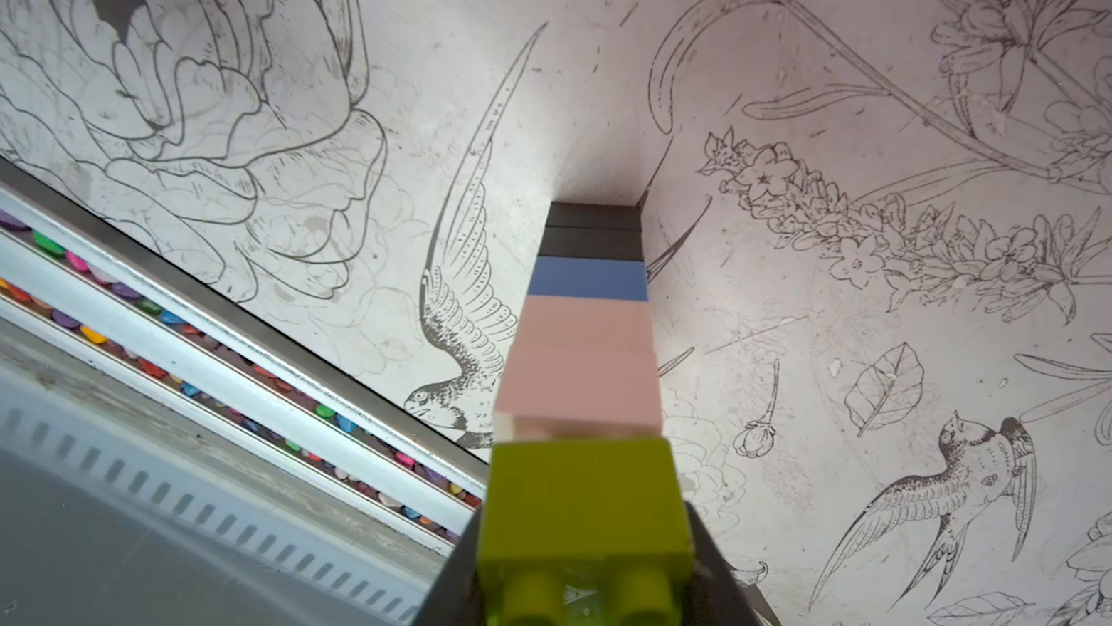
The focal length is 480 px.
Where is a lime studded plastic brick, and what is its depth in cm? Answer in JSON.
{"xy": [602, 532], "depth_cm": 6.2}
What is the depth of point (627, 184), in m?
0.17
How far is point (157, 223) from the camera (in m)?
0.17
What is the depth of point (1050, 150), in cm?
16.4
